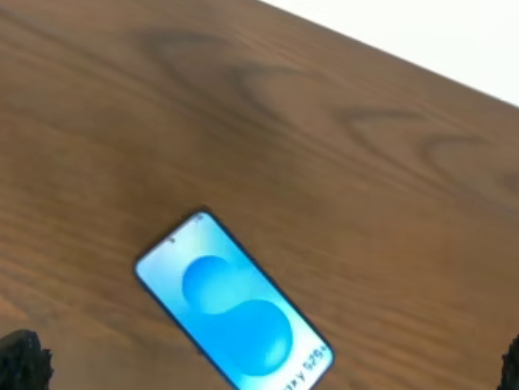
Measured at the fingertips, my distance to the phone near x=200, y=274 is 11.6 inches.
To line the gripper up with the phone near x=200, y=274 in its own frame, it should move 2.3 inches to the left and 6.2 inches down.
